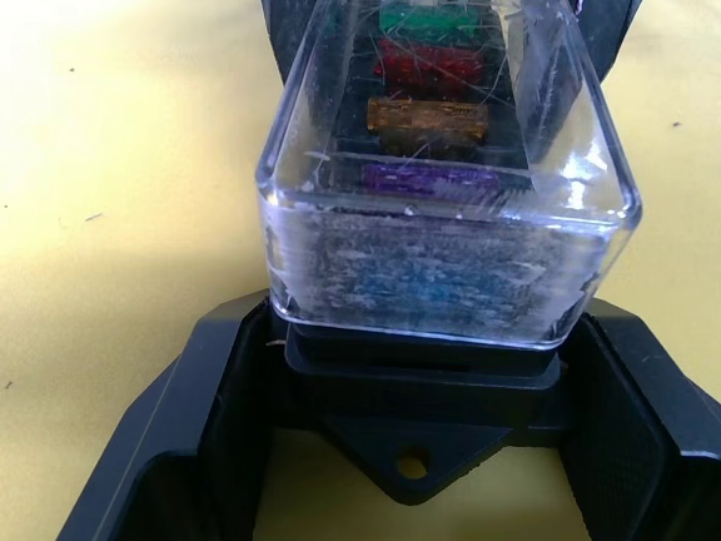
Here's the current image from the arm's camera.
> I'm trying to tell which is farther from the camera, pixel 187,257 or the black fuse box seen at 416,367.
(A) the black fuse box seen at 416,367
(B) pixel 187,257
B
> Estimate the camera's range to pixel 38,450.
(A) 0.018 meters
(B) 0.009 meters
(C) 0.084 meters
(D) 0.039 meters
C
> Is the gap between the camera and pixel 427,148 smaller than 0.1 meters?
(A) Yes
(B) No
A
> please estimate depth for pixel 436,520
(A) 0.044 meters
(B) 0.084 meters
B
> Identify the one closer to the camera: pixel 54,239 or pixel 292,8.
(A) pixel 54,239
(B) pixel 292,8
B
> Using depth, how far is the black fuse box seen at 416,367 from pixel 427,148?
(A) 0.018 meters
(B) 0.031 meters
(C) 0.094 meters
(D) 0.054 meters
B
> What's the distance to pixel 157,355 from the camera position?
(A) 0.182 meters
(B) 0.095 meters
B
